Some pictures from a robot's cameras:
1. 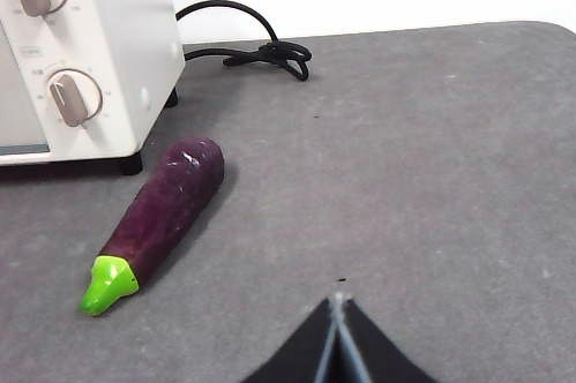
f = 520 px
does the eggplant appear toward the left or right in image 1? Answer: left
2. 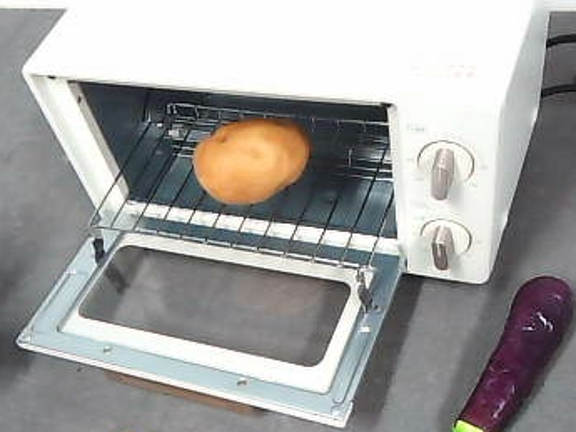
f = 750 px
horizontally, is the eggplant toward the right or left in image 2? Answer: right
